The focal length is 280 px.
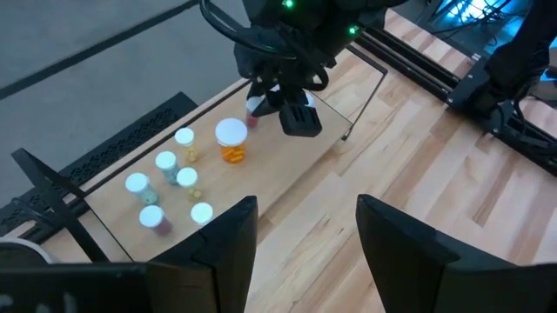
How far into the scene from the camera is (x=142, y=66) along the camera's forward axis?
5.415 feet

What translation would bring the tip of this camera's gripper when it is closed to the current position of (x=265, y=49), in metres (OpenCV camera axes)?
(-0.026, -0.135, 0.188)

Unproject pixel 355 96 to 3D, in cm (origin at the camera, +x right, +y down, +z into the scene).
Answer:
(16.1, -13.8, 61.2)

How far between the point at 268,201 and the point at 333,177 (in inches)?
5.67

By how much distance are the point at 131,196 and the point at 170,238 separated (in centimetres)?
8.6

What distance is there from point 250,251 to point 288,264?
369 mm

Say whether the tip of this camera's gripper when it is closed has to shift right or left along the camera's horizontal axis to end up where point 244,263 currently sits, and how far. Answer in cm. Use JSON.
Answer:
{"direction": "left", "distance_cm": 2.1}

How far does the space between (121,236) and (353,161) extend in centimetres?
40.0

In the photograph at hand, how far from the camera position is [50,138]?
137.8cm

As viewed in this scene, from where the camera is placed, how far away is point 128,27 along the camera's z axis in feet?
5.87

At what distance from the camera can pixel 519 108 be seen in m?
0.59

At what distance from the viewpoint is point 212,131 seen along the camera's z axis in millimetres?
478

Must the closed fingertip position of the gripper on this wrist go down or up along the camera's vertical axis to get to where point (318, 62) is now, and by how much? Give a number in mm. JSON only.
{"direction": "up", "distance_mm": 128}

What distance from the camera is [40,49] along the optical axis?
5.372 ft

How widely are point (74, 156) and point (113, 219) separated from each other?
4.036 ft

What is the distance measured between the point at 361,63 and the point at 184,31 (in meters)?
1.55

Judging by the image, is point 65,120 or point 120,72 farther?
point 120,72

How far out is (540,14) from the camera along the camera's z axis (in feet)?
1.40

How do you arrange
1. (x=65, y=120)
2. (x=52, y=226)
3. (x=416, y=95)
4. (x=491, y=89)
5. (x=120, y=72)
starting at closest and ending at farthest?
(x=52, y=226)
(x=491, y=89)
(x=416, y=95)
(x=65, y=120)
(x=120, y=72)

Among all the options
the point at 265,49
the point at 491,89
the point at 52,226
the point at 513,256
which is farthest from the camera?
the point at 491,89

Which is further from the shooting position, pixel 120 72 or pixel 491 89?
pixel 120 72

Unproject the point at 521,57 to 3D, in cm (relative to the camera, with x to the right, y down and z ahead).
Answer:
(41.6, -17.6, 48.2)

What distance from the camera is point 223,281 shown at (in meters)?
0.06

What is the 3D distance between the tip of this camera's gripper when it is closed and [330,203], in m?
0.39

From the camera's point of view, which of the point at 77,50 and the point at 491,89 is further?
the point at 77,50

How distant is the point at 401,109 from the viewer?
608 millimetres

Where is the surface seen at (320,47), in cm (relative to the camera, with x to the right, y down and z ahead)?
(4.3, -12.2, 30.5)
